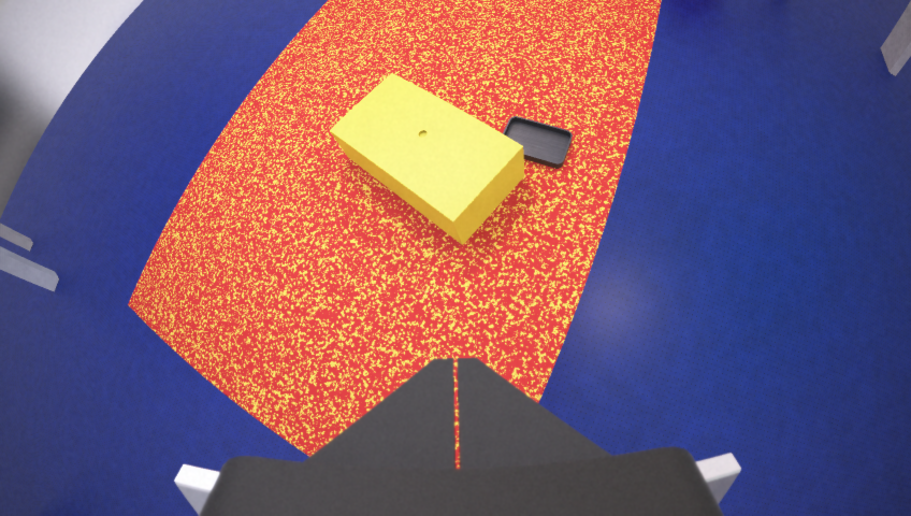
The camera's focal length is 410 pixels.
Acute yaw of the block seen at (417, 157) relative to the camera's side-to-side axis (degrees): 42 degrees
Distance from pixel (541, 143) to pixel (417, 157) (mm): 147 mm
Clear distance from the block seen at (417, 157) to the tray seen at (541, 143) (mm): 10 mm
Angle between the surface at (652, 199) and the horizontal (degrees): 0 degrees
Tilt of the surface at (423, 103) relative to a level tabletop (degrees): 0 degrees
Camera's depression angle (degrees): 68 degrees
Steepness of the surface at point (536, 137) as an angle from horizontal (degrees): 0 degrees
